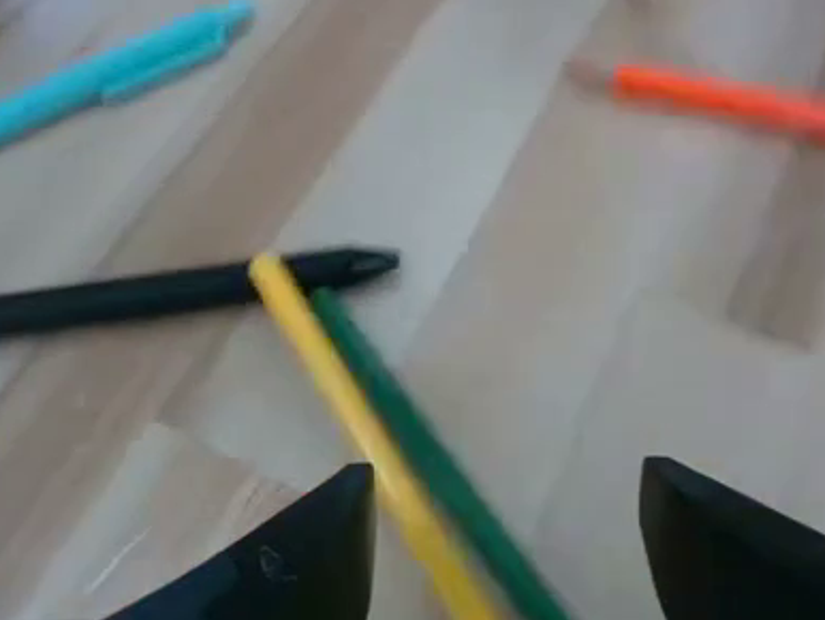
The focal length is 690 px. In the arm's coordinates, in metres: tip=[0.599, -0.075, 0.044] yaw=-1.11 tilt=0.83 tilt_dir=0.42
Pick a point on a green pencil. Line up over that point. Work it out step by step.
Green pencil: pixel (477, 522)
Where the gripper would land: (483, 545)
Offset right in the image ≈ -0.001 m
Offset up in the image ≈ 0.005 m
Image right, in the arm's axes = (cos(yaw), sin(yaw)) = (cos(-1.11), sin(-1.11)) = (0.445, -0.896)
Image up, in the arm's axes = (-sin(yaw), cos(yaw)) = (0.896, 0.445)
Move = offset right × image right + offset up × image up = -0.001 × (0.445, -0.896) + 0.005 × (0.896, 0.445) = (0.004, 0.003) m
Goal = tip + move = (0.599, -0.075) + (0.004, 0.003) = (0.603, -0.072) m
Length of the move = √(0.004² + 0.003²) = 0.005 m
Already lined up (within 0.02 m)? 0.005 < 0.02, so yes
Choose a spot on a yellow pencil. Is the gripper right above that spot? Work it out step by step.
Yellow pencil: pixel (415, 512)
Where the gripper would land: (483, 545)
Offset right in the image ≈ -0.014 m
Offset up in the image ≈ 0.006 m
Image right, in the arm's axes = (cos(yaw), sin(yaw)) = (cos(-1.11), sin(-1.11)) = (0.445, -0.896)
Image up, in the arm's axes = (-sin(yaw), cos(yaw)) = (0.896, 0.445)
Move = offset right × image right + offset up × image up = -0.014 × (0.445, -0.896) + 0.006 × (0.896, 0.445) = (-0.001, 0.015) m
Goal = tip + move = (0.599, -0.075) + (-0.001, 0.015) = (0.598, -0.060) m
Length of the move = √((-0.001)² + 0.015²) = 0.015 m
Lined up (within 0.02 m)? 0.015 < 0.02, so yes
